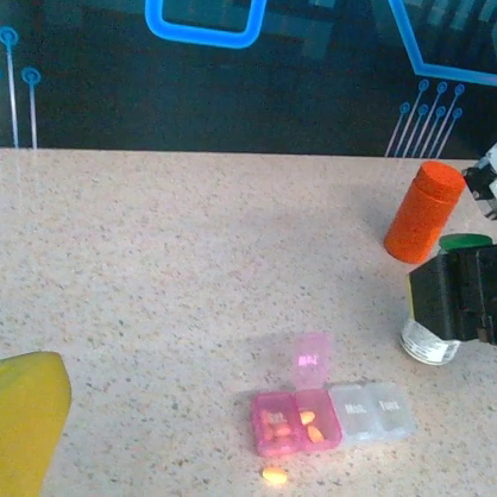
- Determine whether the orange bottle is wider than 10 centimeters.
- No.
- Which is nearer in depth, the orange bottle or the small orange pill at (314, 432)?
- The small orange pill.
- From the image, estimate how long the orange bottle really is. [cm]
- 12 centimeters.
